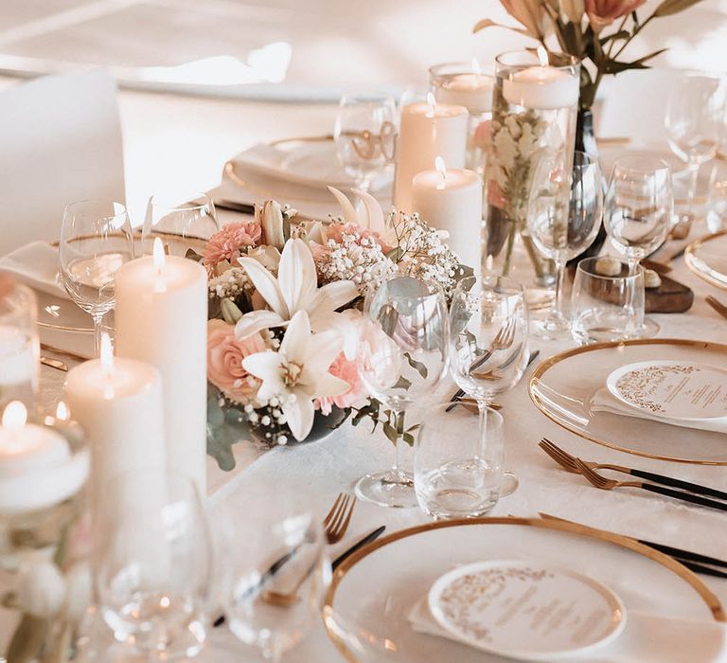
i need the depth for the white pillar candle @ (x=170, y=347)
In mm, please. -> around 1315 mm
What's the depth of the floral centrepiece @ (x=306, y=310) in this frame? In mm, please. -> around 1494 mm
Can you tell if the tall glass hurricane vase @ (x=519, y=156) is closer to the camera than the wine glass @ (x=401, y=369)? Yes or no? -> no
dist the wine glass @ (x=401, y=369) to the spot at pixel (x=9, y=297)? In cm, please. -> around 36.0 cm
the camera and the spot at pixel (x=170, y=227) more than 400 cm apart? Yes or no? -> no
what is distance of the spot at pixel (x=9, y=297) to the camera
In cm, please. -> around 120.9 cm
